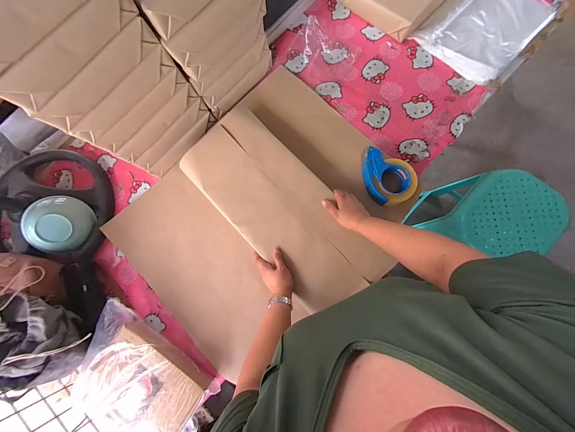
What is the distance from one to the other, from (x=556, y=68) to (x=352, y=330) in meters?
1.93

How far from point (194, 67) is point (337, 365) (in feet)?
2.20

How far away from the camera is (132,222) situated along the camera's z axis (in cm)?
75.9

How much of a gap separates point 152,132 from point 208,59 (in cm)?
23.3

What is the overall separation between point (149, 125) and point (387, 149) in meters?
0.66

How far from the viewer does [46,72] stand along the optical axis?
1.303 ft

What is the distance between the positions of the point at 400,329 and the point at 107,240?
2.681ft

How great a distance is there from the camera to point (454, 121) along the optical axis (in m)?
0.73

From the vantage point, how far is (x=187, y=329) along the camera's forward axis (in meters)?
0.68

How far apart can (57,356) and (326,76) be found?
1.02 metres

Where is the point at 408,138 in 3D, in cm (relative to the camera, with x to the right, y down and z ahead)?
(35.9, -23.1, 73.9)

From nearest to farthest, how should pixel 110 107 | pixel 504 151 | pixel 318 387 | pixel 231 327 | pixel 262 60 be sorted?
pixel 318 387
pixel 110 107
pixel 231 327
pixel 262 60
pixel 504 151

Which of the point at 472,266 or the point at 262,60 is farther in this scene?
the point at 262,60

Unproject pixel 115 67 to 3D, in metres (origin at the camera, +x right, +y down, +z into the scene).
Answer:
(-0.327, -0.282, 0.474)

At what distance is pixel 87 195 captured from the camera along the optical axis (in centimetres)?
76.6

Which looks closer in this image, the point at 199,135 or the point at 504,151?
the point at 199,135

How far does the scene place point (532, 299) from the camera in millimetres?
220

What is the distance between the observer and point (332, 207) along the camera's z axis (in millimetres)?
634

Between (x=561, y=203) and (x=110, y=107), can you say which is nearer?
(x=110, y=107)

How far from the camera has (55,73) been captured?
16.02 inches

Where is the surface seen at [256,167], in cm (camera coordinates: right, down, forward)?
(-8.6, -13.4, 68.6)

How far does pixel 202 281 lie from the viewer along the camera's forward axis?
70.8 centimetres

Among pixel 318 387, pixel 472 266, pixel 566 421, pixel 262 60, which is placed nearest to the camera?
pixel 566 421
